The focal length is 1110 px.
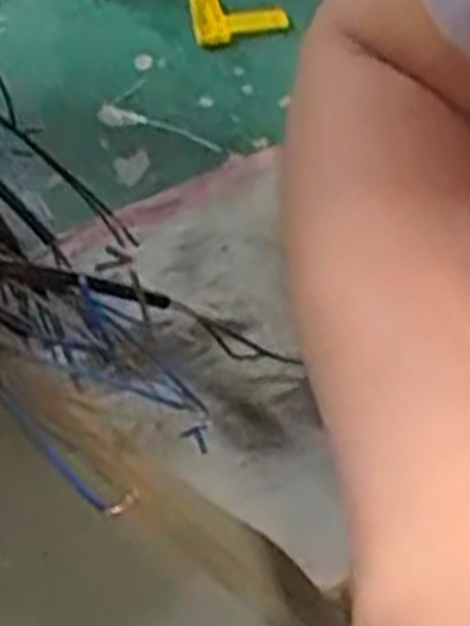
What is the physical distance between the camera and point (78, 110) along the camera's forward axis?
158.9 cm

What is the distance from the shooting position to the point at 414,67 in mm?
311

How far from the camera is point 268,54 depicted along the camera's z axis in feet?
5.501

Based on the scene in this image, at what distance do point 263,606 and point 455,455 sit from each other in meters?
0.081

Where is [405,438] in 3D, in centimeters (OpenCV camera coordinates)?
(3.8, 2.8, 24.6)

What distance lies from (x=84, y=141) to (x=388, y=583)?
4.525 ft

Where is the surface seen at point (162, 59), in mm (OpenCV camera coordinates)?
(-106, -373, 1655)

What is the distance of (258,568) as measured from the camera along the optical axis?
0.305 metres

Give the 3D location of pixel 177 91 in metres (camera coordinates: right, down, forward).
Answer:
(-0.082, -0.321, 1.631)

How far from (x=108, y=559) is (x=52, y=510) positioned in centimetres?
2.6

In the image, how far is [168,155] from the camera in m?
1.556

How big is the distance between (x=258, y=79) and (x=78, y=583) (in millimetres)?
1411

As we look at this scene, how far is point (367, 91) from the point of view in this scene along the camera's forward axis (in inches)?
12.28

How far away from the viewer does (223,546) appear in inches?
12.15

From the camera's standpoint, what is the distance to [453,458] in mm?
240

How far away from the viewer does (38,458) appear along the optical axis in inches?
12.81
